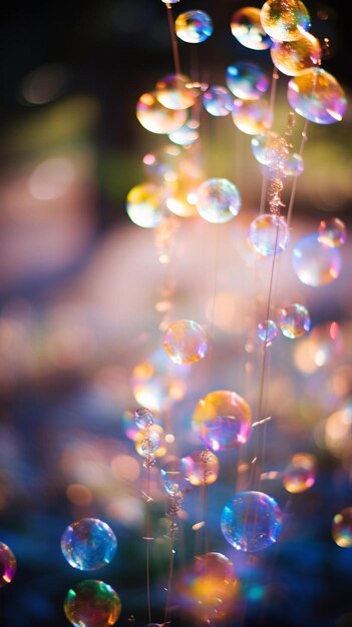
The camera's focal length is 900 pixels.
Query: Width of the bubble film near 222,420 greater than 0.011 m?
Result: Yes.
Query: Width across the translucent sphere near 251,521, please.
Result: 0.024 m.
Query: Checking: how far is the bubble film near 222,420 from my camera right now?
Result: 0.363 m.
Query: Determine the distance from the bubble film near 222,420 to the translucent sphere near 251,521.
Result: 0.041 m.
